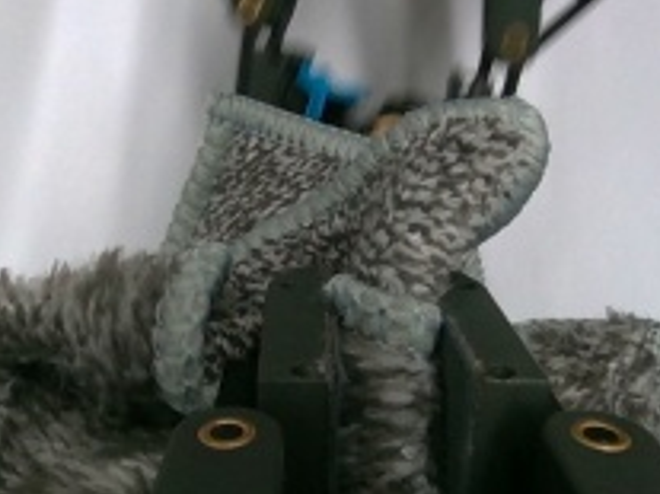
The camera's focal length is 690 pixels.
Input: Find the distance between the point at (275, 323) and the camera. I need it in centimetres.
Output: 8.7 cm.
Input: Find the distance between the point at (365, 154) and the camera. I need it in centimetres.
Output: 11.3 cm.
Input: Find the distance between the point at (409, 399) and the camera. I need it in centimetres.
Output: 8.8 cm.
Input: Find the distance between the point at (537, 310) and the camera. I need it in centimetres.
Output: 18.8 cm.
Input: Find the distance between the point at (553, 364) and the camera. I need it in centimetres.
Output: 9.9 cm.
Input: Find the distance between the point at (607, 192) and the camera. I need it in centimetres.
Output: 20.3 cm.
